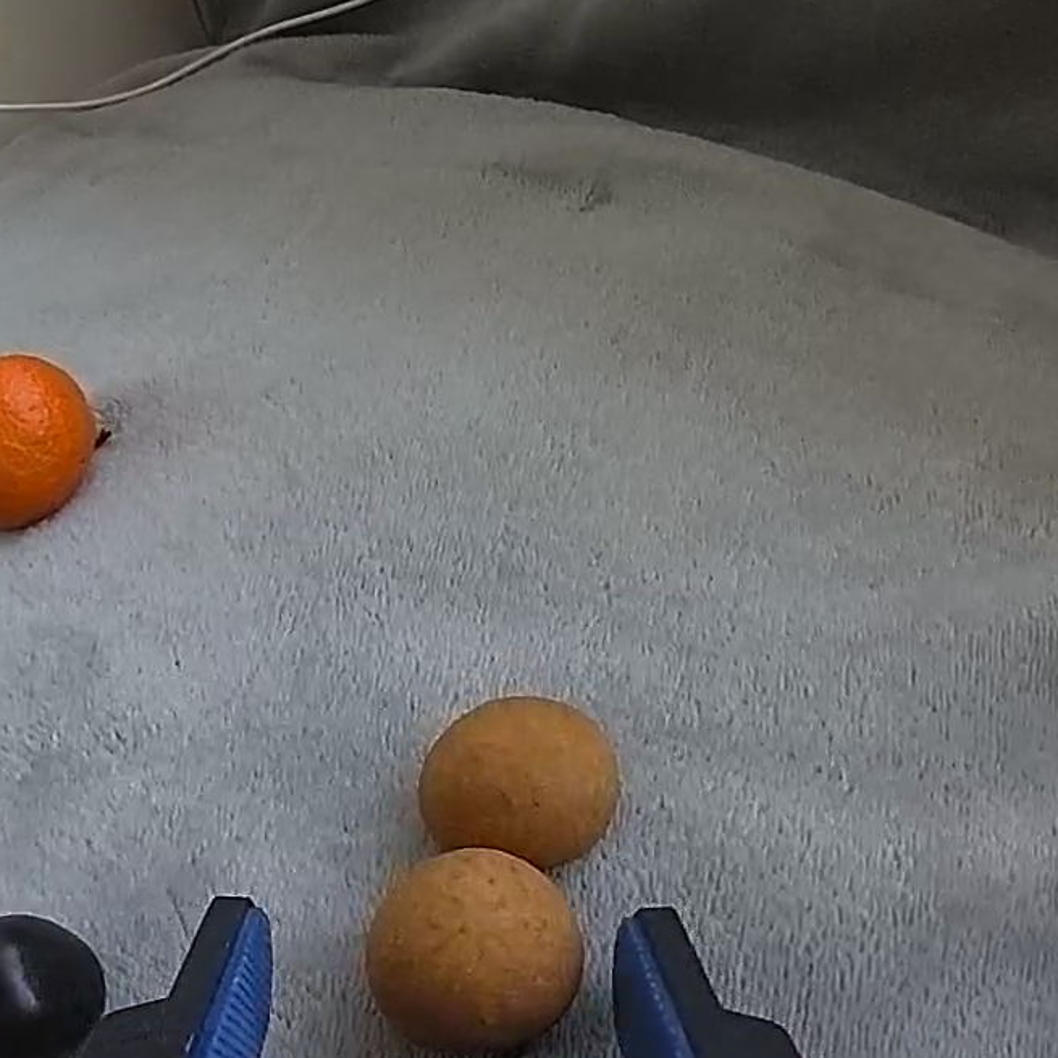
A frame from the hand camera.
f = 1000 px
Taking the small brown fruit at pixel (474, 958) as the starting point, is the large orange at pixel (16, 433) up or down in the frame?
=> Up
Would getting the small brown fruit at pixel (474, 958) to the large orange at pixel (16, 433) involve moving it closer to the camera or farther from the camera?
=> Farther
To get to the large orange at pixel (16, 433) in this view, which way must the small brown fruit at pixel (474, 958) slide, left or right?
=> Left
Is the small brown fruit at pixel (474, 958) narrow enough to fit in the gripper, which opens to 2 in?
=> Yes
